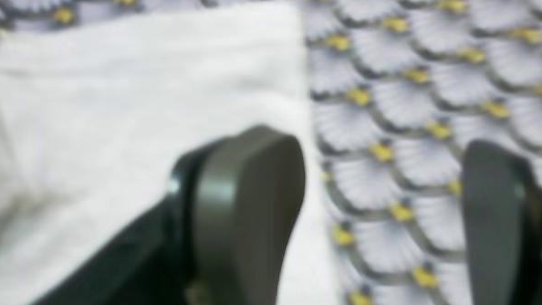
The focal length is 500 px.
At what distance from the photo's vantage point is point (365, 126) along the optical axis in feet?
0.714

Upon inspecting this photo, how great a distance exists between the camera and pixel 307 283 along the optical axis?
20.1 centimetres

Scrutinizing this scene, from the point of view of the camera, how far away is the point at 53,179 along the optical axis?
227mm

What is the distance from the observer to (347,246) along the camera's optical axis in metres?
0.203

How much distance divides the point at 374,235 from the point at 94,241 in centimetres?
11.3

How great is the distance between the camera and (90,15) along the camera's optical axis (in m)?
0.253

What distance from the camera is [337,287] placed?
0.199 metres

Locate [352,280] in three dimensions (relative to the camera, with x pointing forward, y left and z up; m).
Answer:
(0.199, -0.034, -0.053)

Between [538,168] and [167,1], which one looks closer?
[538,168]

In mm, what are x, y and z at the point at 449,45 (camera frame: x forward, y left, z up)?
(224, -82, 49)

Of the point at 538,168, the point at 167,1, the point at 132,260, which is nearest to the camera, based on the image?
the point at 132,260

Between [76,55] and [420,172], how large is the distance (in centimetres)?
15.9

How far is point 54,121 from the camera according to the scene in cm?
23.5

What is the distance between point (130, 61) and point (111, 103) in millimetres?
21

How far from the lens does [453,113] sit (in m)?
0.214

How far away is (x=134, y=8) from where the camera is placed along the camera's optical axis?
25.1 cm

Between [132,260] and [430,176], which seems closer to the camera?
[132,260]

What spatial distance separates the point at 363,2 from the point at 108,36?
0.377 feet

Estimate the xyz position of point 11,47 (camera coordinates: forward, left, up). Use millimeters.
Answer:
(248, 109, 44)

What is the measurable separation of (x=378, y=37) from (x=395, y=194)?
0.239ft

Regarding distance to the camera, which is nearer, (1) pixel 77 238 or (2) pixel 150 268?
(2) pixel 150 268

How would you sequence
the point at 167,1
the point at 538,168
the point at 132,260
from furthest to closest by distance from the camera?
the point at 167,1, the point at 538,168, the point at 132,260

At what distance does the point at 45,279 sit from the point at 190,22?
12.5 cm
